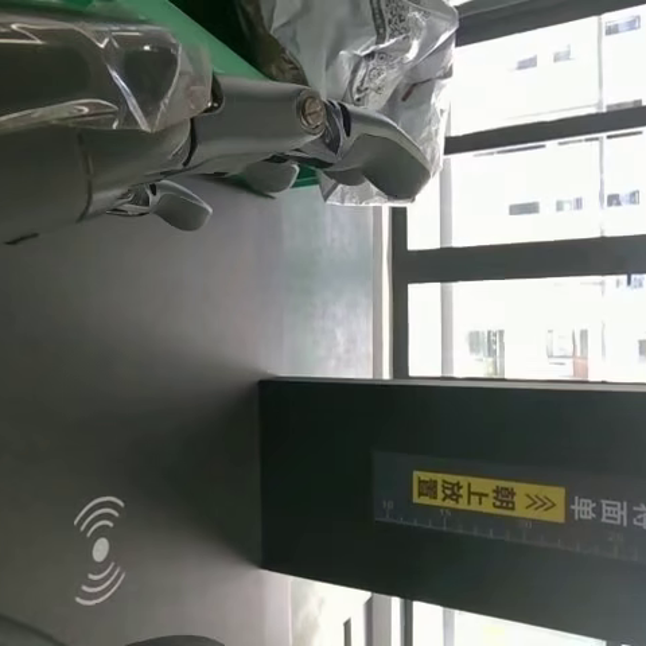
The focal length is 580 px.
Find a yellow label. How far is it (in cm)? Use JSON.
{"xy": [529, 501], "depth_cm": 34.6}
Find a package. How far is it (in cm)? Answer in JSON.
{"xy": [315, 37], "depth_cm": 30.5}
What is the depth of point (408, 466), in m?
0.385
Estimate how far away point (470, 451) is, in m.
0.365
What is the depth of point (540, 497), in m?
0.344
